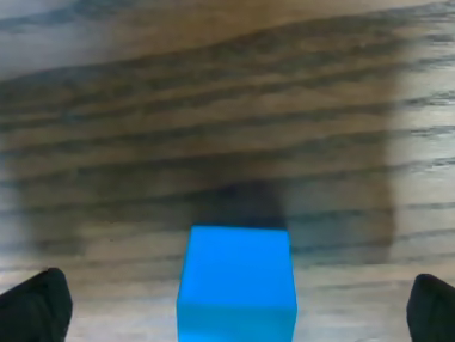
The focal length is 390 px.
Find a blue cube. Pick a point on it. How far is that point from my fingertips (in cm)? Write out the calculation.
Where the fingertips would meet: pixel (241, 290), depth ~ 9.8 cm
Blue cube: pixel (237, 299), depth ~ 8.4 cm
Ahead = object depth - fingertip depth = 8.4 - 9.8 = -1.4 cm
Right of the fingertips ~ -0.1 cm
Down from the fingertips ~ -0.2 cm
Distance = sqrt(ahead**2 + right**2 + down**2) = sqrt((-1.4)**2 + (-0.1)**2 + (-0.2)**2) = 1.4 cm
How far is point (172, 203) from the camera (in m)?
0.102
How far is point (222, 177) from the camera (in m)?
0.097
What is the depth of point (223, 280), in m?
0.089
